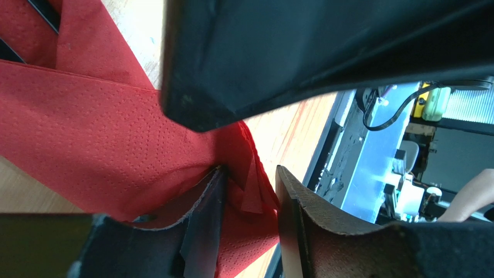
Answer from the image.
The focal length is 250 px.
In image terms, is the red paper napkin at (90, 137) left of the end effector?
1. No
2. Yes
2. Yes
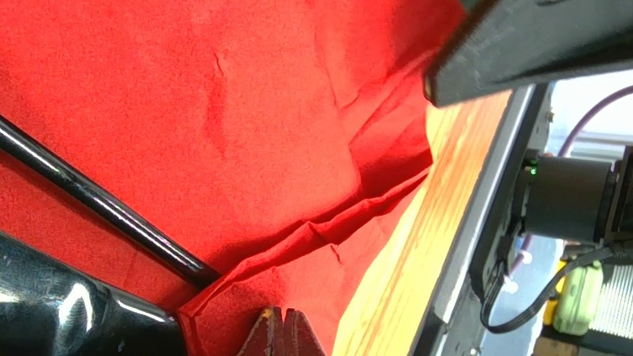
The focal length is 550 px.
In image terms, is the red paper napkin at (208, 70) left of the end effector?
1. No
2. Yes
2. Yes
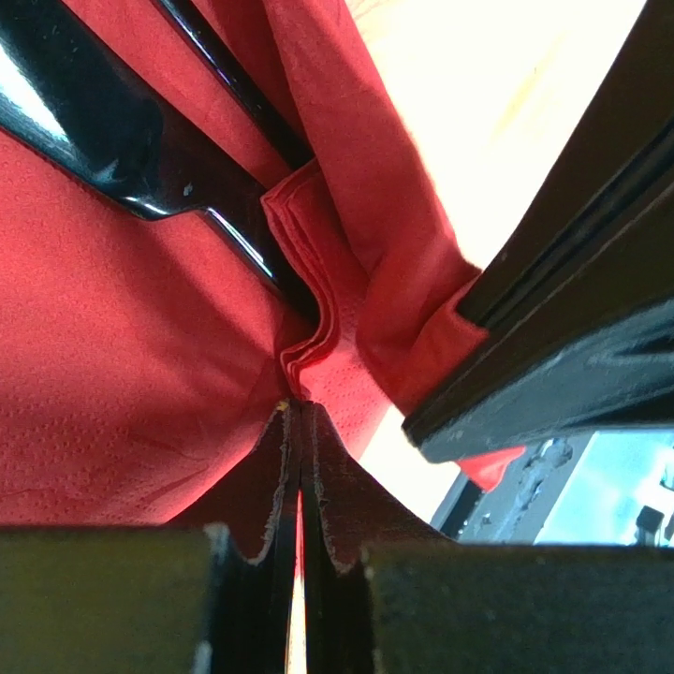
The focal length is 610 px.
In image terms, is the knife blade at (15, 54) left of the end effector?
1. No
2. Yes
2. Yes
